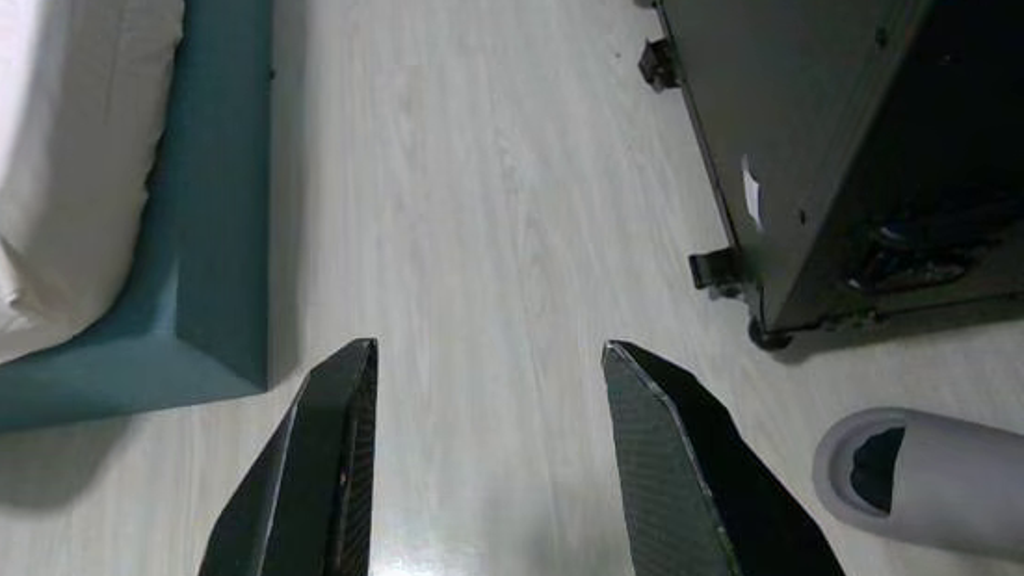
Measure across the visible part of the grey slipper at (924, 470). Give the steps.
True size ≈ 11.0 cm
Edges: (912, 543), (934, 413)
Size in pixels = √((934 − 912)² + (543 − 413)²) = 132 px
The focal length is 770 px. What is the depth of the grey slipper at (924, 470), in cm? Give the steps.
Depth = focal length × true size ÷ size in pixels = 770 × 11.0 ÷ 132 = 64.2 cm
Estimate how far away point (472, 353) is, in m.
0.827
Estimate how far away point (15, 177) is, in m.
0.607
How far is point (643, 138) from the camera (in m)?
0.894
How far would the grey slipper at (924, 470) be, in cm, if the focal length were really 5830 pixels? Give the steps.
Depth = focal length × true size ÷ size in pixels = 5830 × 11.0 ÷ 132 = 485.8 cm
